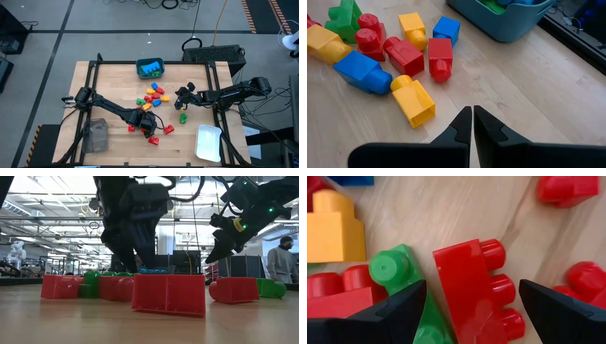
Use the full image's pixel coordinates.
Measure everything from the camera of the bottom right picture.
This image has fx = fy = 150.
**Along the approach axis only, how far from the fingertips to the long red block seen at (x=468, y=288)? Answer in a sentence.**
Along where the gripper points, the separation between its tips and the long red block seen at (x=468, y=288) is 0.6 cm.

